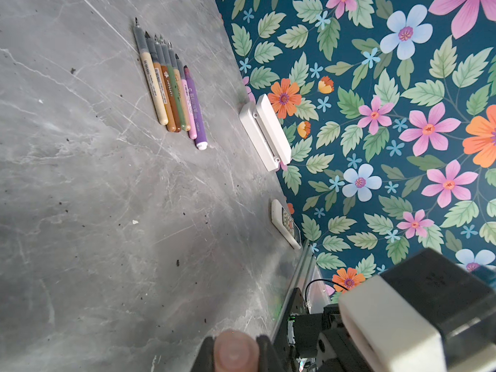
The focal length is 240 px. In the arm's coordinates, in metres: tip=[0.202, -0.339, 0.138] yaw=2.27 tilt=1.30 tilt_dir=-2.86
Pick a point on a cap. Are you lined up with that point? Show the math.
Cap: pixel (235, 355)
Going straight down, the gripper lands at: (66, 370)
Error right in the image ≈ -0.013 m, ignoring height (the point only appears right of the landing spot because of the viewpoint)
Error up in the image ≈ -0.003 m
Image right, in the arm's axes = (cos(yaw), sin(yaw)) = (cos(2.27), sin(2.27)) = (-0.644, 0.765)
Image up, in the arm's axes = (-sin(yaw), cos(yaw)) = (-0.765, -0.644)
Move = error right × image right + error up × image up = -0.013 × (-0.644, 0.765) + (-0.003) × (-0.765, -0.644) = (0.011, -0.008) m
New position = tip + move = (0.202, -0.339) + (0.011, -0.008) = (0.213, -0.347) m
Distance to move = √(0.011² + (-0.008)²) = 0.014 m
Lined up (within 0.02 m)? 0.014 < 0.02, so yes
